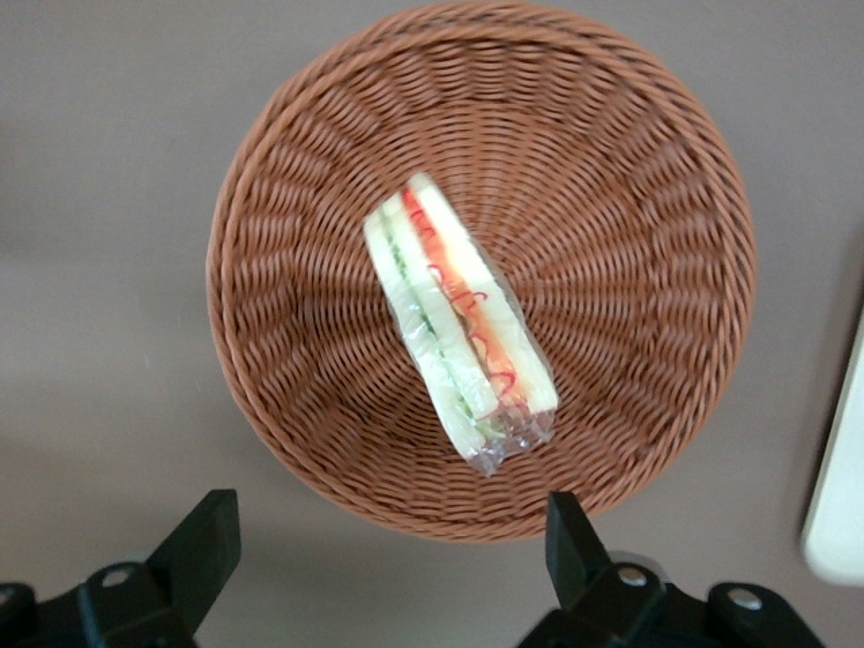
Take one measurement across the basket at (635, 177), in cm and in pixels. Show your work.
Physical span ≈ 28.5 cm
Opposite edges: (207, 272), (753, 272)
Span in pixels = 753 − 207 = 546 px
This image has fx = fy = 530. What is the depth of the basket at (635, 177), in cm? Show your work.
Depth = focal length × physical span / span in pixels = 530 × 28.5 / 546 = 27.7 cm
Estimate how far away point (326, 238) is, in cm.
31.1
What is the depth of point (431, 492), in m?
0.326
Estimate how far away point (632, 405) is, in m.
0.320
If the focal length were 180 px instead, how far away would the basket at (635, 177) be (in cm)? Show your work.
Depth = focal length × physical span / span in pixels = 180 × 28.5 / 546 = 9.4 cm
